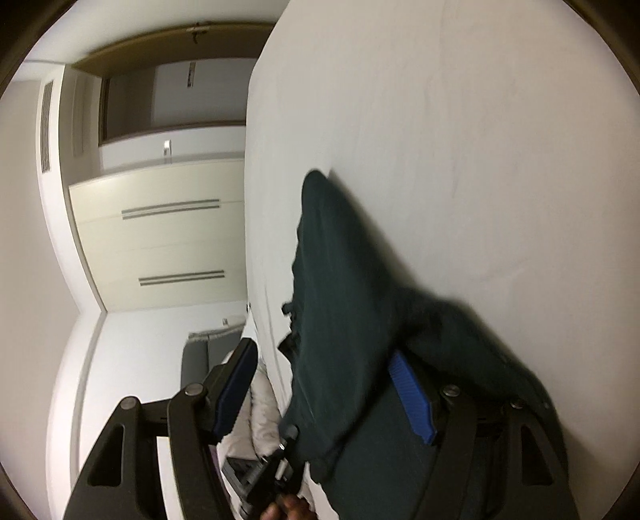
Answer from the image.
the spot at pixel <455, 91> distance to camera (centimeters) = 6.6
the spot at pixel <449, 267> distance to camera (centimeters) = 9.6
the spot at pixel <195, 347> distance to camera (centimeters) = 195.2
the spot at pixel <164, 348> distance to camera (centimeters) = 199.7
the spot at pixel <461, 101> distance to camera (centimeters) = 6.6
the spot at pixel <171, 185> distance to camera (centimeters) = 182.1
